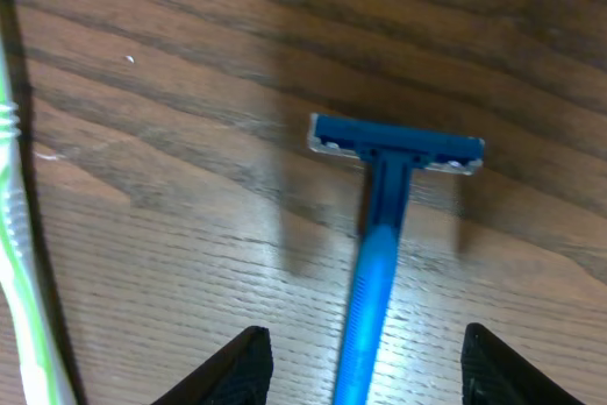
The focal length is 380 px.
Prompt: If y grows downward from the top of the photo, does the green-and-white toothbrush at <6, 217> have a bigger y than the blue razor at <398, 149>?
Response: yes

Prompt: Sweeping your eyes across this photo in one direction, from which side, left or right, should you start so that the blue razor at <398, 149> is seen before the green-and-white toothbrush at <6, 217>?
Response: right

Prompt: If a tape measure were stretched from the green-and-white toothbrush at <6, 217> to the blue razor at <398, 149>, which way would it unroll in the image, right or left?
Response: right

